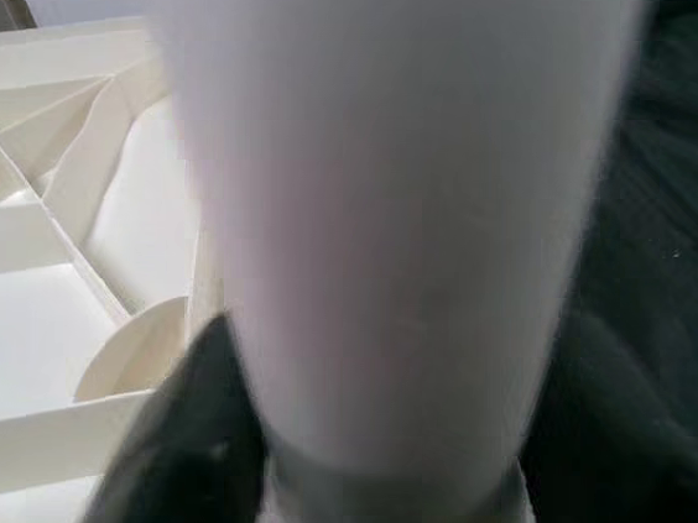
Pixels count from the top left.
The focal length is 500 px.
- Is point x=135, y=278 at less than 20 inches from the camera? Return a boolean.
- True
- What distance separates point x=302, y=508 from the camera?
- Approximately 2.6 inches
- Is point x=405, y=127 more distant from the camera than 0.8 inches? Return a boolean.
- True
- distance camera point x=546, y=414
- Approximately 2.4 inches
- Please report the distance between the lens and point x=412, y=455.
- Approximately 2.2 inches
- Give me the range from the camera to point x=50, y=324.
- Approximately 8.3 inches
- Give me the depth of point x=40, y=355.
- Approximately 7.8 inches
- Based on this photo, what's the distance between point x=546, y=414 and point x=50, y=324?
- Approximately 8.3 inches
